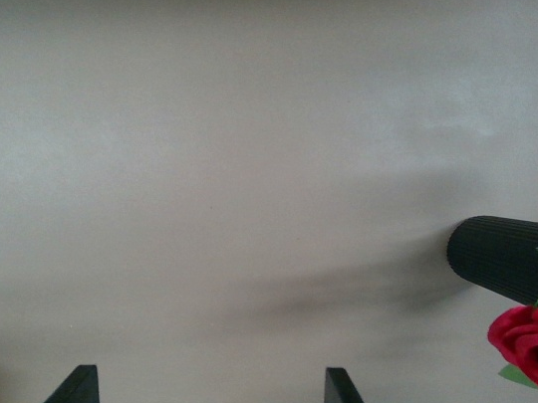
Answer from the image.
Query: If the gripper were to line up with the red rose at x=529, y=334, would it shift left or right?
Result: right
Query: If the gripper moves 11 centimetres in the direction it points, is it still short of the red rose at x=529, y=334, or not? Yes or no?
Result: no
